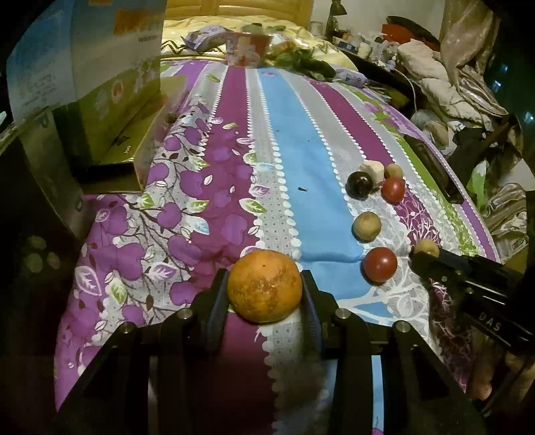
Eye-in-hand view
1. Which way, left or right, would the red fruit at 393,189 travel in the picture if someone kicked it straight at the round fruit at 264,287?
left
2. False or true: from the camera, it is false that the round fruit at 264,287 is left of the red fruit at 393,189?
false
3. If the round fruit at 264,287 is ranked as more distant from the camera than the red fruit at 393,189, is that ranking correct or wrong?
wrong
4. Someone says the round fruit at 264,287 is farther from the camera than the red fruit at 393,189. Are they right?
no
